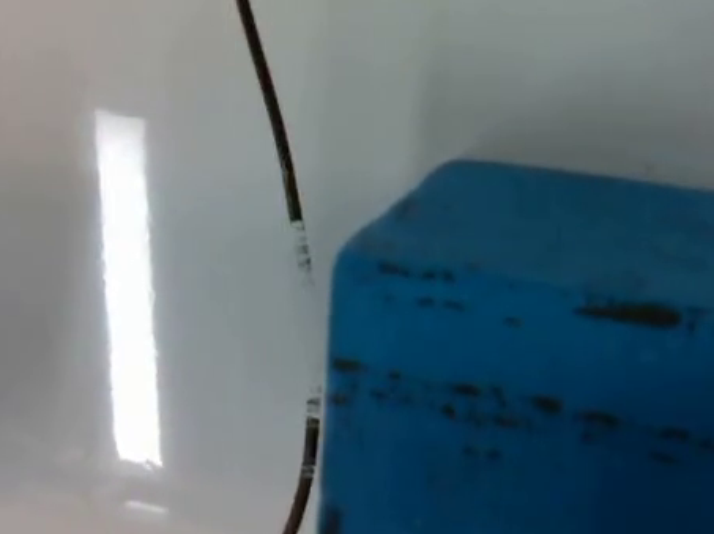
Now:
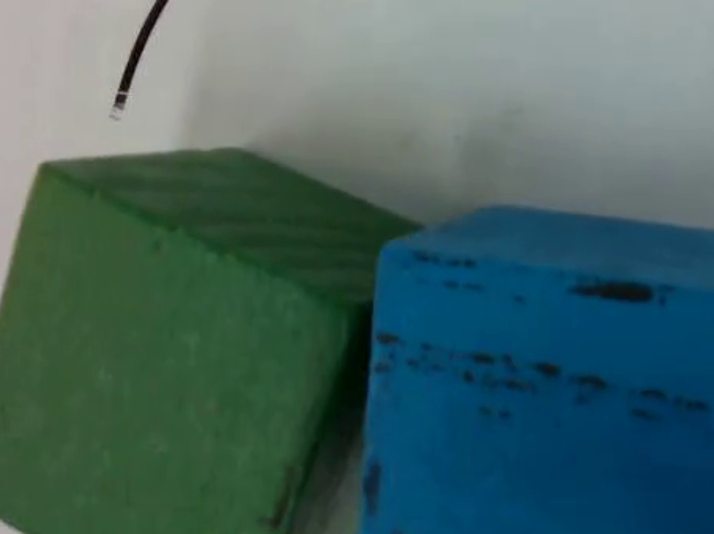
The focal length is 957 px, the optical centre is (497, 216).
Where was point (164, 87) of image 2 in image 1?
out of view
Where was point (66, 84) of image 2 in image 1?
out of view
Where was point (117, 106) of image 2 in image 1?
out of view
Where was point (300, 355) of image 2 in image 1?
out of view
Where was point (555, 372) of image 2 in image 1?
moved
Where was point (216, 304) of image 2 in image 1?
out of view
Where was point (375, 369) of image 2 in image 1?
moved
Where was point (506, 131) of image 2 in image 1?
out of view
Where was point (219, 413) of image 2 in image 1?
out of view
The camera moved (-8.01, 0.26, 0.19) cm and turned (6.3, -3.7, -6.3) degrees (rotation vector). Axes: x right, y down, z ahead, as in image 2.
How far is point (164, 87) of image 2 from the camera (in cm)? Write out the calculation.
Same point in image 1: out of view, so can't triangulate
Depth by eye ≈ 17.7 cm
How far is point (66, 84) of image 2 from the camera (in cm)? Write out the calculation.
Same point in image 1: out of view, so can't triangulate
Depth by eye ≈ 18.3 cm
